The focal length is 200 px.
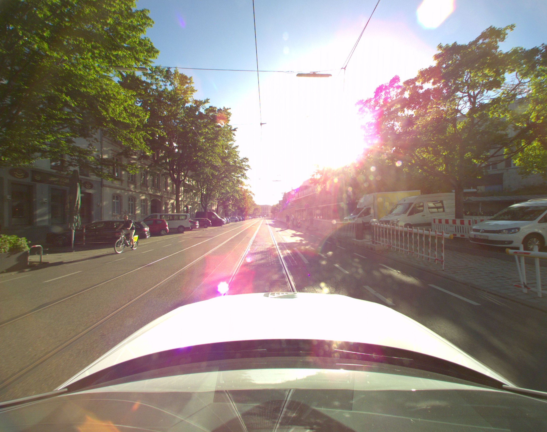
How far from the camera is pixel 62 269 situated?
658 centimetres

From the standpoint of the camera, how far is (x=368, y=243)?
31.7ft

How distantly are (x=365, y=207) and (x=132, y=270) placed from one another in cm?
1773

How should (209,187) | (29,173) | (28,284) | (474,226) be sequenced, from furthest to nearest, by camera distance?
1. (209,187)
2. (29,173)
3. (474,226)
4. (28,284)

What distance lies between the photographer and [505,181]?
117ft

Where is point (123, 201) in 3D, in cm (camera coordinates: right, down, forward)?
(-1582, -136, 2108)

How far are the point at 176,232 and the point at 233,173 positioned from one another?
1490 cm

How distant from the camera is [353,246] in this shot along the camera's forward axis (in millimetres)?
10476

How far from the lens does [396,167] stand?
909 inches

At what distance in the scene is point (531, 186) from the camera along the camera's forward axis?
29.3m

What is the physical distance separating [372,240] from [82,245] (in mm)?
14899

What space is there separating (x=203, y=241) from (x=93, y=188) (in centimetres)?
1229

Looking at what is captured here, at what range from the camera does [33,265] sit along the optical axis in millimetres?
7027

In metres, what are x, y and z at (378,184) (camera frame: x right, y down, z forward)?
(11.37, -3.42, 23.01)

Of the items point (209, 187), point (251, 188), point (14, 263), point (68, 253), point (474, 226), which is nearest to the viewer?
point (14, 263)

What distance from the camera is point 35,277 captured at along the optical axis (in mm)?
5625

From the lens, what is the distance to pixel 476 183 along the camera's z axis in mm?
38172

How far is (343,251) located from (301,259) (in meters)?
2.63

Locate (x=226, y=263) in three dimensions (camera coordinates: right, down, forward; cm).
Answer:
(-165, 156, 664)

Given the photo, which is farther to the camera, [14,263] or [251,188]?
[251,188]

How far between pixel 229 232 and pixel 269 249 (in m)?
10.7

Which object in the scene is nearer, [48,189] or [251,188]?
[48,189]

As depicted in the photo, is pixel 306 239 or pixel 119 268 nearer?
pixel 119 268
